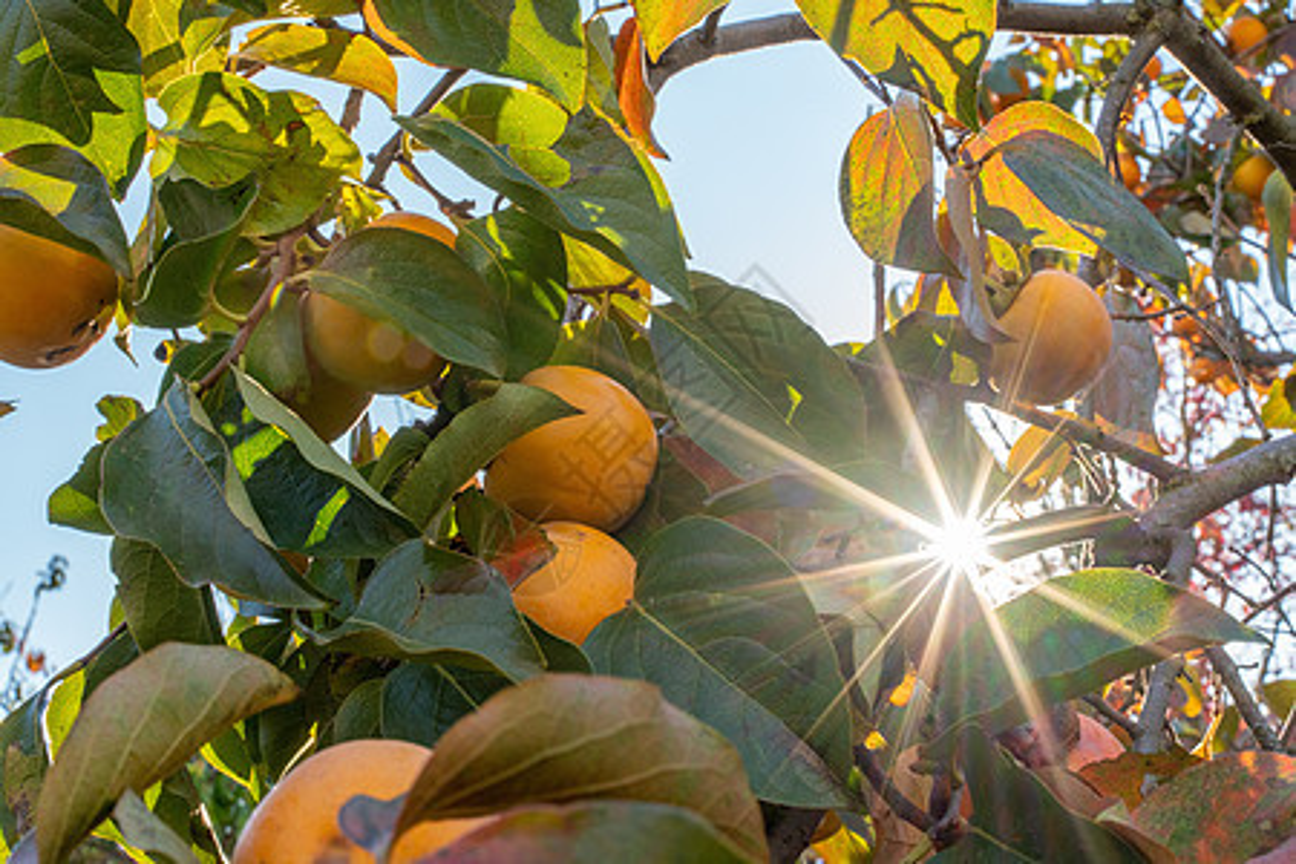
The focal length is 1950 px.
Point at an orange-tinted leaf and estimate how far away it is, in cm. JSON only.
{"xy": [894, 188], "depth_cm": 88.1}
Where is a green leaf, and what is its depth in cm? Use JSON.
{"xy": [1072, 643], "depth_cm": 63.2}
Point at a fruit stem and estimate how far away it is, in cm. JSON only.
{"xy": [260, 306], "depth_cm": 74.1}
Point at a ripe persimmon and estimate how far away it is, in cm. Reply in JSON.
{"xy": [370, 335], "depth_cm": 74.4}
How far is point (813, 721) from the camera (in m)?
0.628
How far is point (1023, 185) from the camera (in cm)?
89.7
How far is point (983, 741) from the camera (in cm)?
64.9
